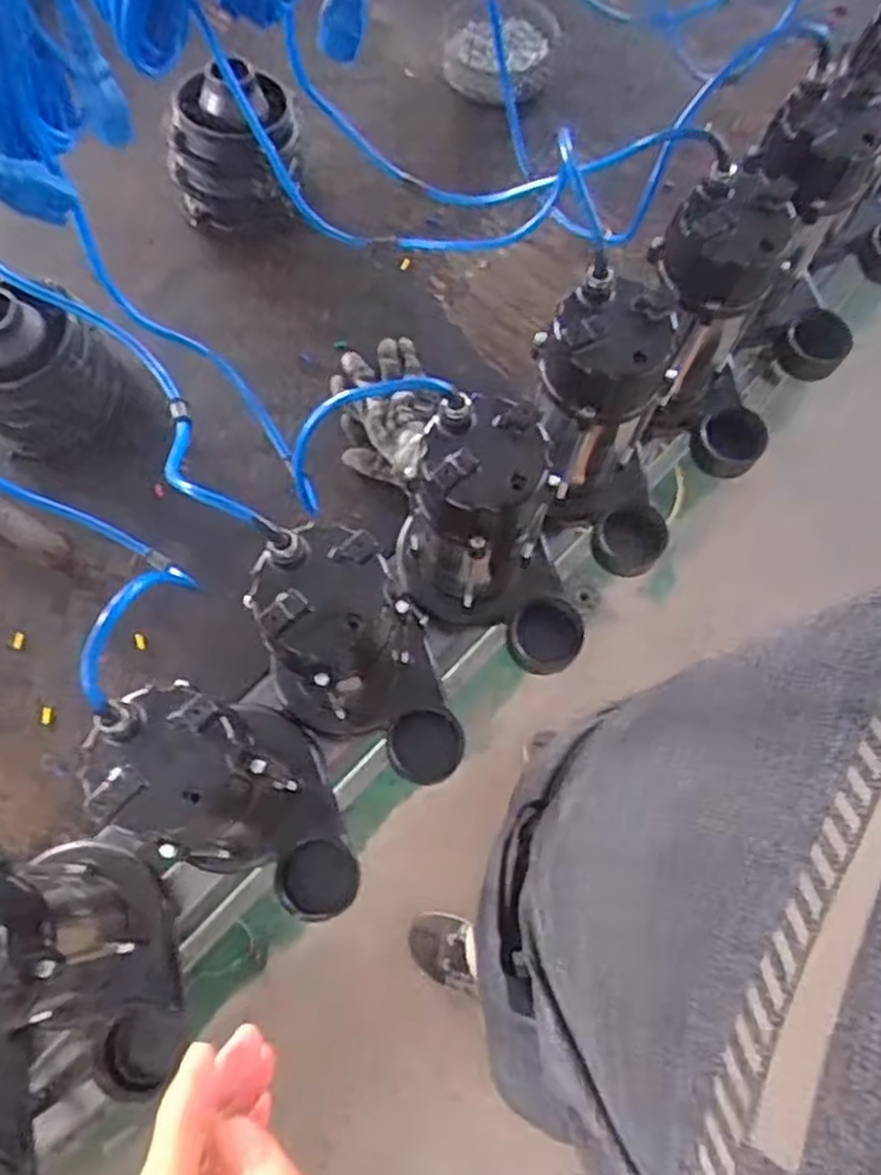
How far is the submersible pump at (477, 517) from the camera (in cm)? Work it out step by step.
Edges: (475, 395), (529, 673)
Real size ≈ 22.8 cm
Size in the image = √((529 - 475)² + (673 - 395)²) = 283 px
Focal length ≈ 800 px
Distance from the camera = focal length × real size / size in the image = 800 × 22.8 / 283 = 64.5 cm
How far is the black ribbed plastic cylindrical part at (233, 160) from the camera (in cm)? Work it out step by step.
Edges: (235, 56), (235, 231)
Real size ≈ 18.7 cm
Size in the image = 231 - 56 = 175 px
Distance from the camera = focal length × real size / size in the image = 800 × 18.7 / 175 = 85.5 cm
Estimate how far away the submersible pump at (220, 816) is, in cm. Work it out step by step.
Edges: (82, 748), (360, 868)
Real size ≈ 22.2 cm
Size in the image = √((360 - 82)² + (868 - 748)²) = 303 px
Distance from the camera = focal length × real size / size in the image = 800 × 22.2 / 303 = 58.6 cm
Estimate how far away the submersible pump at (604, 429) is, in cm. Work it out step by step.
Edges: (608, 263), (594, 557)
Real size ≈ 25.1 cm
Size in the image = √((608 - 594)² + (557 - 263)²) = 294 px
Distance from the camera = focal length × real size / size in the image = 800 × 25.1 / 294 = 68.3 cm
